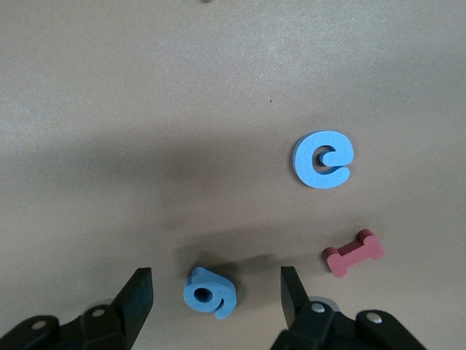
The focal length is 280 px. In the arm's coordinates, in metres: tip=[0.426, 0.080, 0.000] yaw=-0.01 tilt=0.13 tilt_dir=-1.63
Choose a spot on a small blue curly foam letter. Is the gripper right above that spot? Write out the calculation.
Small blue curly foam letter: at (210, 293)
Where the gripper would land: (216, 274)
Error right in the picture ≈ -0.004 m
Error up in the picture ≈ -0.016 m
Picture right, in the arm's axes = (cos(yaw), sin(yaw)) = (cos(-0.01), sin(-0.01)) = (1.000, -0.010)
Picture up, in the arm's axes = (-sin(yaw), cos(yaw)) = (0.010, 1.000)
Move = error right × picture right + error up × picture up = -0.004 × (1.000, -0.010) + (-0.016) × (0.010, 1.000) = (-0.004, -0.016) m
New position = tip + move = (0.426, 0.080) + (-0.004, -0.016) = (0.422, 0.064) m
Length of the move = √((-0.004)² + (-0.016)²) = 0.016 m
Lined up (within 0.02 m)? 0.016 < 0.02, so yes
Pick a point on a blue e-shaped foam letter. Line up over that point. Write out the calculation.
Blue e-shaped foam letter: at (324, 159)
Where the gripper would land: (216, 274)
Error right in the picture ≈ 0.059 m
Error up in the picture ≈ 0.069 m
Picture right, in the arm's axes = (cos(yaw), sin(yaw)) = (cos(-0.01), sin(-0.01)) = (1.000, -0.010)
Picture up, in the arm's axes = (-sin(yaw), cos(yaw)) = (0.010, 1.000)
Move = error right × picture right + error up × picture up = 0.059 × (1.000, -0.010) + 0.069 × (0.010, 1.000) = (0.060, 0.068) m
New position = tip + move = (0.426, 0.080) + (0.060, 0.068) = (0.486, 0.148) m
Length of the move = √(0.060² + 0.068²) = 0.091 m
Already lined up (within 0.02 m)? 0.091 ≥ 0.02, so no
